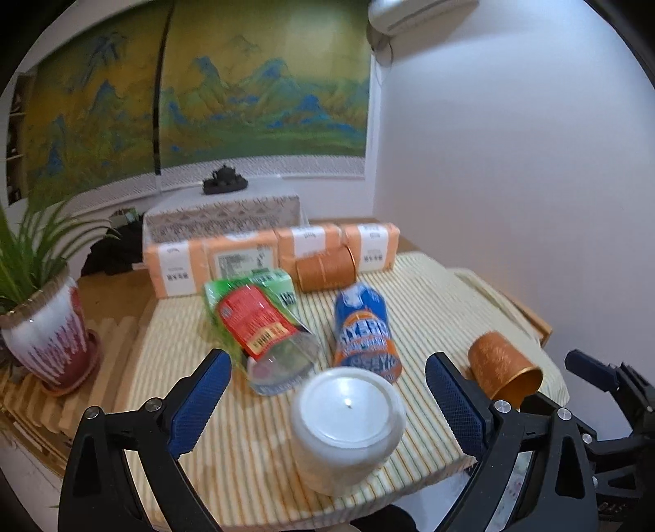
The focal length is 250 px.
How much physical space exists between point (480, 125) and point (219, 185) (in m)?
1.277

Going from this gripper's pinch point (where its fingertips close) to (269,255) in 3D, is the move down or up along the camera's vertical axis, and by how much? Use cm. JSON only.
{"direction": "up", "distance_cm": 7.2}

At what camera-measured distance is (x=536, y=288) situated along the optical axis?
729 millimetres

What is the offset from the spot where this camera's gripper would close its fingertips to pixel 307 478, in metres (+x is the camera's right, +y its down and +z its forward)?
(-0.015, 0.112, 0.011)

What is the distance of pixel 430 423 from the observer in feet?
0.686

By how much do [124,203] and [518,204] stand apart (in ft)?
7.483

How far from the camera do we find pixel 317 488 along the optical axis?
143 millimetres

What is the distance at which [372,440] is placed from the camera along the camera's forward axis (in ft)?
0.354

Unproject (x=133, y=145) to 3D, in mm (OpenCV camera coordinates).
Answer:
(-1325, -902, 1136)

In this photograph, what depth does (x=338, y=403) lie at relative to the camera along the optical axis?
5.06 inches

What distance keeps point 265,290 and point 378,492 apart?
0.741 feet

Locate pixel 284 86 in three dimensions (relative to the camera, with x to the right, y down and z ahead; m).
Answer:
(-0.296, -1.287, 1.310)

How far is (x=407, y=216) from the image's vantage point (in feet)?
5.063

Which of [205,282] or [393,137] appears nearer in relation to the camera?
[205,282]

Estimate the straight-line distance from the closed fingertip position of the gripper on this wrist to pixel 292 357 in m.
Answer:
0.122

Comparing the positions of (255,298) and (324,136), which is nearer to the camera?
(255,298)

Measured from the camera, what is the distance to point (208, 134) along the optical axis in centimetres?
133.0

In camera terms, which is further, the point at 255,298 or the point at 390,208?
the point at 390,208

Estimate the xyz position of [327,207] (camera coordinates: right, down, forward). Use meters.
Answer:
(-0.013, -0.537, 1.857)

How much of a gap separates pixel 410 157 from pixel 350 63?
2.851 feet

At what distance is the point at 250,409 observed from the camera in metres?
0.218

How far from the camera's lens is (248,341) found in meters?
0.209

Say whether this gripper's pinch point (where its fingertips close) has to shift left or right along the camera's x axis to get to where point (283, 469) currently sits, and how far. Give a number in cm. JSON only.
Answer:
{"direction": "left", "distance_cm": 3.8}

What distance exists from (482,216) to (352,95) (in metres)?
1.259

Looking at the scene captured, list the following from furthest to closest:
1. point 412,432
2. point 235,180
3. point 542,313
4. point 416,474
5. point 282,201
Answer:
point 235,180 → point 282,201 → point 542,313 → point 412,432 → point 416,474

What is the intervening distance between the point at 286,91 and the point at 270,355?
1752 mm

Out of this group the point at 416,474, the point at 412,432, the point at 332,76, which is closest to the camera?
the point at 416,474
